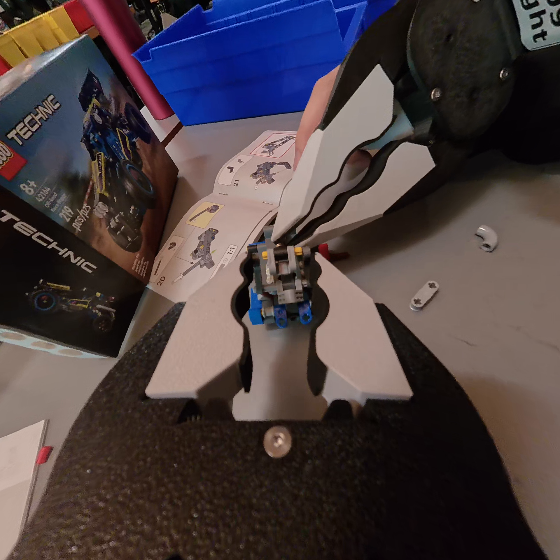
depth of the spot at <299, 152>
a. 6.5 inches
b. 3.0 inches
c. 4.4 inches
a
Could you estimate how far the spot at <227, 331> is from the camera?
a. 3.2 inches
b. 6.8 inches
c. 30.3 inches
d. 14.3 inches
a
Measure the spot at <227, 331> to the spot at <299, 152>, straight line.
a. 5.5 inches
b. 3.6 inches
a
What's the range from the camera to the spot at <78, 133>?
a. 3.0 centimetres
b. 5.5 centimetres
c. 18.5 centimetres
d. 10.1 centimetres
c
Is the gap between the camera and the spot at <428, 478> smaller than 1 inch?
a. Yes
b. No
b
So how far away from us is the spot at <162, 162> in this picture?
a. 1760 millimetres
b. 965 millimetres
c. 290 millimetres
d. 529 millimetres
c
